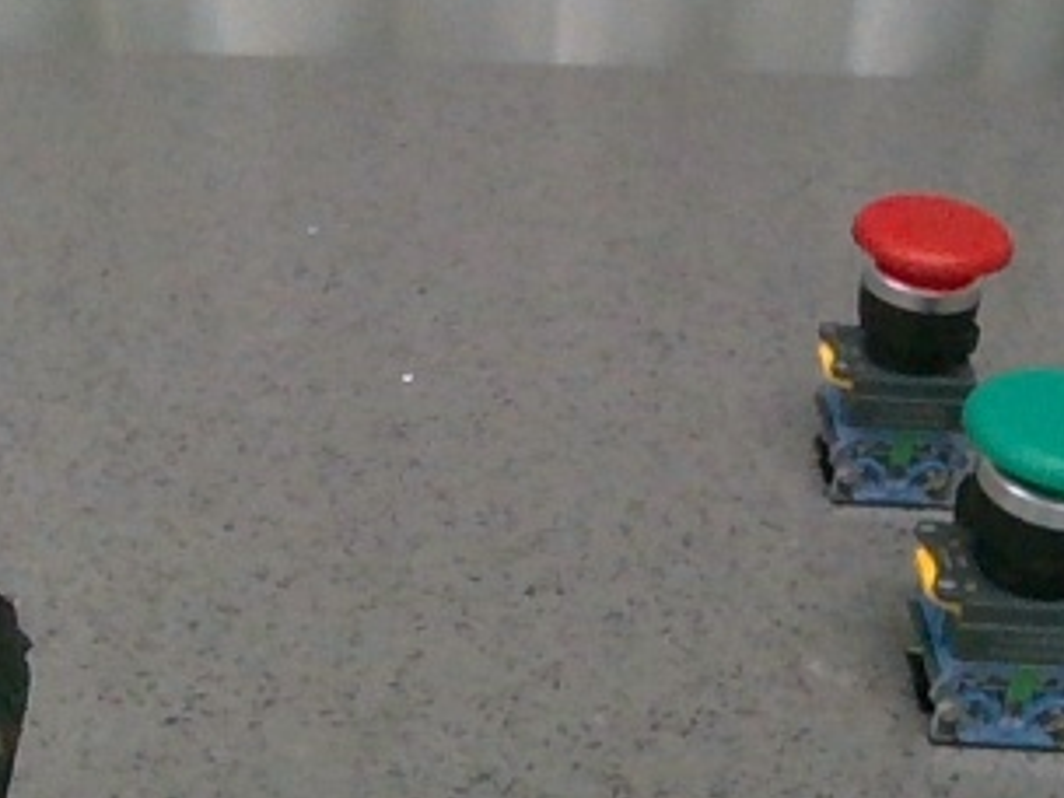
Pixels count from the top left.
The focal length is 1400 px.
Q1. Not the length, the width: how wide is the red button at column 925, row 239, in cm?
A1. 3.6 cm.

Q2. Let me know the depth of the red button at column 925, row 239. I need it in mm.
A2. 335 mm.

